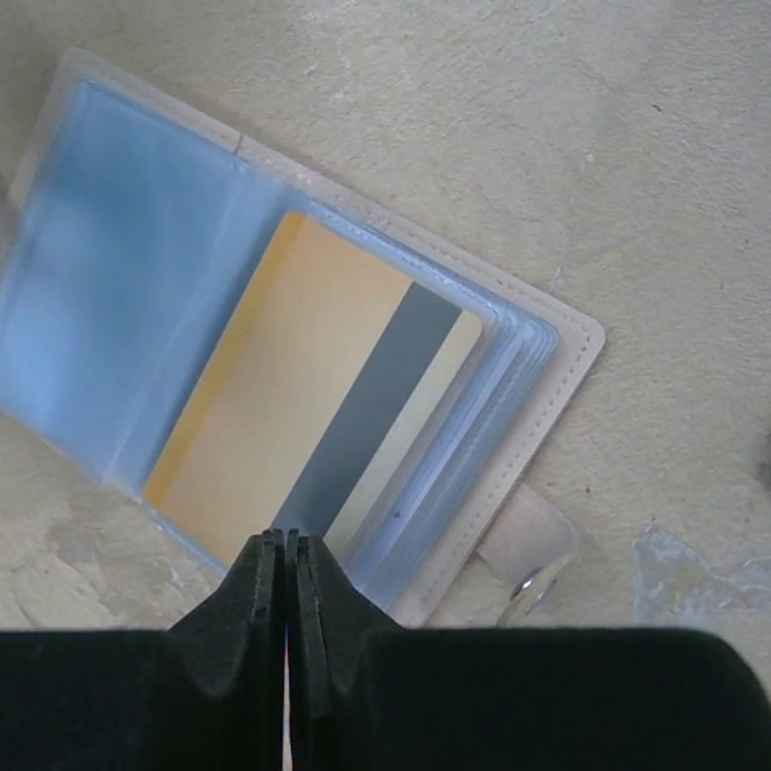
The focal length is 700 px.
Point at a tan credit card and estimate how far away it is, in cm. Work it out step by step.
Pixel: (342, 349)
Edge pixels: (215, 556), (388, 265)
Apparent size = √((388 − 215)² + (556 − 265)²) = 339 px
Physical size ≈ 8.5 cm
Distance from the camera = focal length × physical size ÷ apparent size = 700 × 8.5 ÷ 339 = 17.6 cm
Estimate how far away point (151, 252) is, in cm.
18.2
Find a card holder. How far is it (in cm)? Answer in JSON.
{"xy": [155, 199], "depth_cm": 18.0}
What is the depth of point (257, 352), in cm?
17.0
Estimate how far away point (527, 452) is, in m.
0.170
